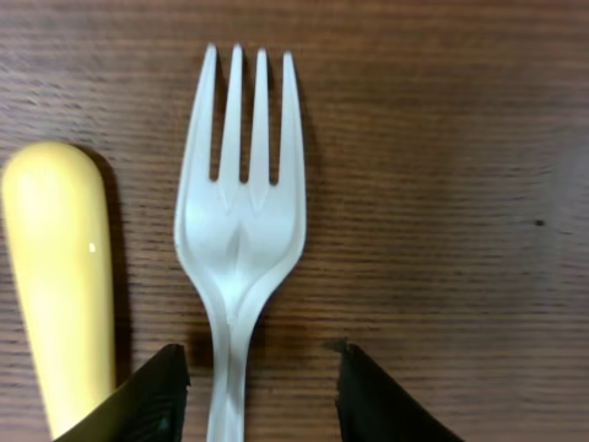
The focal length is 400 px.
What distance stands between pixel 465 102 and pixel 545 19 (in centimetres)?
2.8

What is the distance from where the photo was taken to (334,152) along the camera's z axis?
0.325 feet

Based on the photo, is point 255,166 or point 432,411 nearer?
point 255,166

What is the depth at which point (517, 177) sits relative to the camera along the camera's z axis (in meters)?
0.11

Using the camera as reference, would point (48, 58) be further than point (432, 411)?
No

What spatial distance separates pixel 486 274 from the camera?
0.11 m

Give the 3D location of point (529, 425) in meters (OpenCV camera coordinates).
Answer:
(0.068, 0.060, 0.120)

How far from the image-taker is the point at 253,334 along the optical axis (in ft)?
0.34

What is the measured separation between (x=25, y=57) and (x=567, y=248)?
0.14 metres

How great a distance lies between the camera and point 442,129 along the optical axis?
102 millimetres

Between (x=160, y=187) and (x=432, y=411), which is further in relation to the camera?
(x=432, y=411)

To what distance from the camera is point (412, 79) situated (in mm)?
99

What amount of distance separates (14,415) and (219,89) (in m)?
0.10

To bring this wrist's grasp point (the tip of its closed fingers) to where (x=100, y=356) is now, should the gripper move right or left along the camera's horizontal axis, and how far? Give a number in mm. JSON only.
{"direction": "left", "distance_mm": 39}

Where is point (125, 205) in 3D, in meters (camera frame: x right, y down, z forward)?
(-0.041, -0.004, 0.094)

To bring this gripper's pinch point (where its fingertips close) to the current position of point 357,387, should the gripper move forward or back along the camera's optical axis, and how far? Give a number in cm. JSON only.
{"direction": "back", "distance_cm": 1.8}

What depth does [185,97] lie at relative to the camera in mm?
92

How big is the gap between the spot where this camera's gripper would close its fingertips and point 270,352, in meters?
0.01

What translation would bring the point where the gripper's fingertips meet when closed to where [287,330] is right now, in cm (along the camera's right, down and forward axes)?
(0.6, -0.5, 1.0)

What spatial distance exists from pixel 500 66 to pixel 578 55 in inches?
0.81

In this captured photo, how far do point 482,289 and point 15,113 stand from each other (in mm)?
125

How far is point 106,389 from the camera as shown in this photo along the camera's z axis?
0.309 ft

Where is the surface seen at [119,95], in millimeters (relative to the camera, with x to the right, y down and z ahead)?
(-41, -29, 90)

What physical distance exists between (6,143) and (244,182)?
0.06 metres

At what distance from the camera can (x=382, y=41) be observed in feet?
0.32
